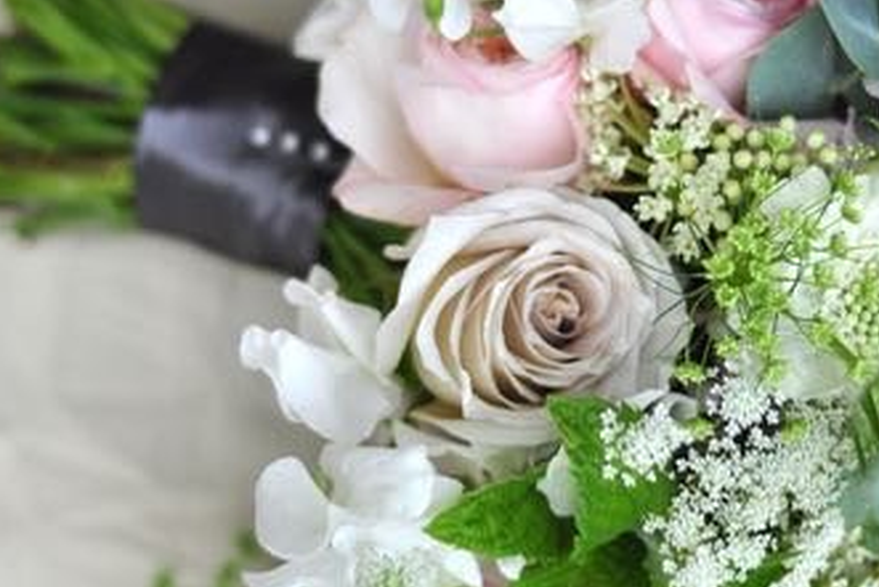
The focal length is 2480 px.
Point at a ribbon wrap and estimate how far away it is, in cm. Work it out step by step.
Location: (237, 152)
Endpoints: (197, 25), (274, 269)
Size in pixels = sqrt((274 - 197)**2 + (269 - 25)**2) = 256 px
Actual size ~ 6.6 cm
Distance from the camera = focal length * actual size / size in pixels = 2480 * 6.6 / 256 = 63.9 cm
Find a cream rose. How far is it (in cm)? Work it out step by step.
Location: (532, 312)
Endpoints: (383, 346), (673, 277)
Size in pixels = sqrt((673 - 383)**2 + (346 - 277)**2) = 298 px
Actual size ~ 6.2 cm
Distance from the camera = focal length * actual size / size in pixels = 2480 * 6.2 / 298 = 51.6 cm
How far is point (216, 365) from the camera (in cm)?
66.6
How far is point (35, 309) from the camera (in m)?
0.662
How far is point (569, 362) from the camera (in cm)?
52.0
